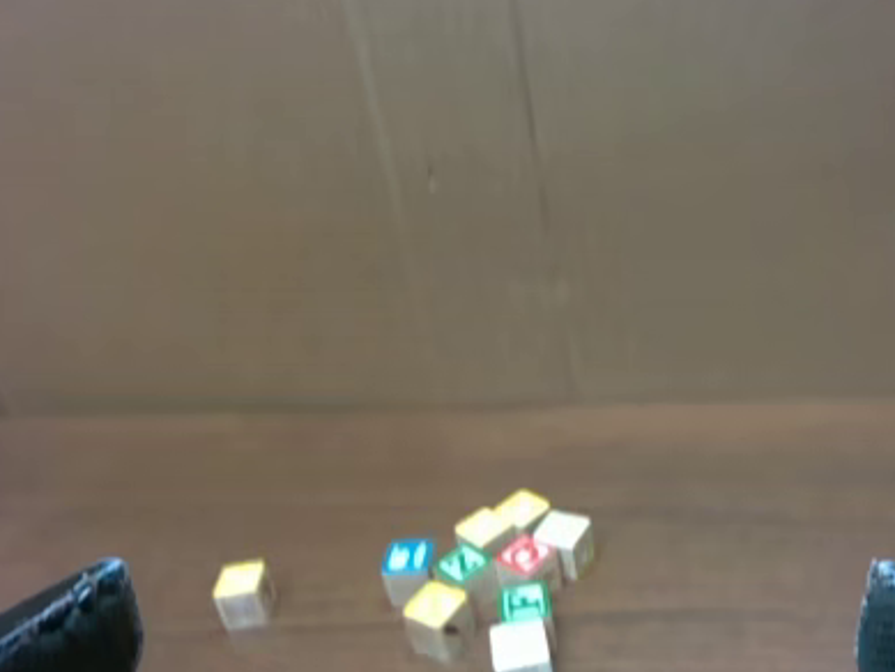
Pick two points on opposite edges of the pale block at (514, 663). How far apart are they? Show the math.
Real size: about 3.1 cm
Edges: (493, 667), (550, 658)
Apparent size = sqrt((550 - 493)^2 + (667 - 658)^2) = 58 px
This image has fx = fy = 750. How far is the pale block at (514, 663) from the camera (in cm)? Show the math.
Distance from the camera = focal length * real size / apparent size = 750 * 3.1 / 58 = 40.1 cm
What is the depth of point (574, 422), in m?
0.687
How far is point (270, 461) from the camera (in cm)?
72.4
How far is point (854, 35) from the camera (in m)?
0.529
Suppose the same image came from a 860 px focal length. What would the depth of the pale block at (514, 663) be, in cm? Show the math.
Distance from the camera = focal length * real size / apparent size = 860 * 3.1 / 58 = 46.0 cm
